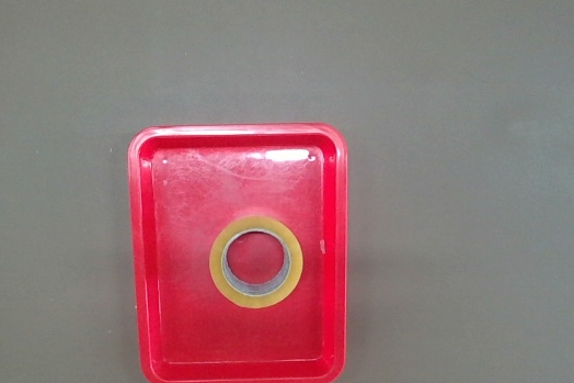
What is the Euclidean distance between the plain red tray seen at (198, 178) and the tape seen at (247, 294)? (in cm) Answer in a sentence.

The distance of the plain red tray seen at (198, 178) from the tape seen at (247, 294) is about 16.2 cm.

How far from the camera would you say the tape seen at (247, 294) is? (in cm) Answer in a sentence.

The tape seen at (247, 294) is at a depth of 51.4 cm.

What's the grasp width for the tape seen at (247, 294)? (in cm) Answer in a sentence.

For the tape seen at (247, 294), the width is 11.2 cm.

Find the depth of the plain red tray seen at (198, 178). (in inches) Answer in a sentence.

The distance between the lens and the plain red tray seen at (198, 178) is 21.5 in.

